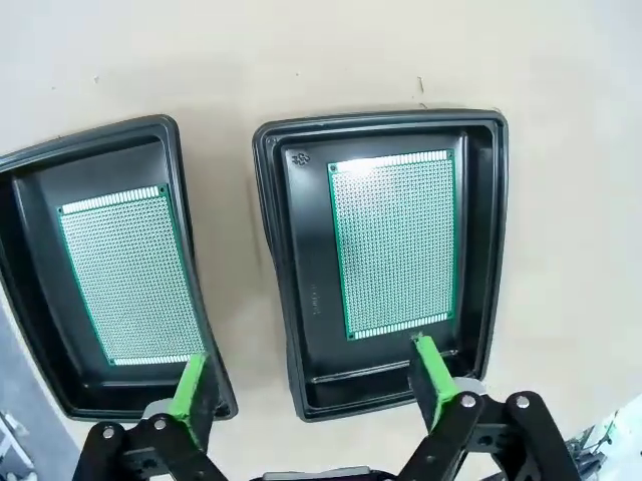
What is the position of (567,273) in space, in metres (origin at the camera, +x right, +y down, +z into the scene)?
(0.207, 0.023, 0.254)

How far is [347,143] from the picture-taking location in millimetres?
197

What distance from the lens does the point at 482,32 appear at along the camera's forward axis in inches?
7.26

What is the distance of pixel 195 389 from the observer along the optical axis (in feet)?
0.407

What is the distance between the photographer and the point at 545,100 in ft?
0.669

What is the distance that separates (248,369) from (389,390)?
99 mm

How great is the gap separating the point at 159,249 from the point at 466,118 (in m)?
0.188

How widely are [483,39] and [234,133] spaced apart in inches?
6.46

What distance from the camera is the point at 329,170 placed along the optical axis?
200 mm

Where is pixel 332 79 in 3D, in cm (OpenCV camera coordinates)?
(0.7, -9.1, 18.4)

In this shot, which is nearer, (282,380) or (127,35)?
(127,35)

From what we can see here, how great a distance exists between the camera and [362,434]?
0.272 m

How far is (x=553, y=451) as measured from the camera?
69mm

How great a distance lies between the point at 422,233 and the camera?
22.1 centimetres

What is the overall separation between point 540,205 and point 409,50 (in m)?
0.144

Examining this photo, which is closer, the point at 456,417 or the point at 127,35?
the point at 456,417

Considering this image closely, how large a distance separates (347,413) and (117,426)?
16.3 cm

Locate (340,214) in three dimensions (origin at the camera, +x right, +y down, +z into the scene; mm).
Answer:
(12, -18, 210)

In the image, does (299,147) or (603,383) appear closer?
(299,147)

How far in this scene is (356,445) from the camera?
276 millimetres

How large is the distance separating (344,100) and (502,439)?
17.6cm

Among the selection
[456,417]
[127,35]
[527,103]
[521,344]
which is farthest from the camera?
[521,344]

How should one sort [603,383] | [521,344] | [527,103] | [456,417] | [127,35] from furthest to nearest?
[603,383] > [521,344] > [527,103] > [127,35] > [456,417]
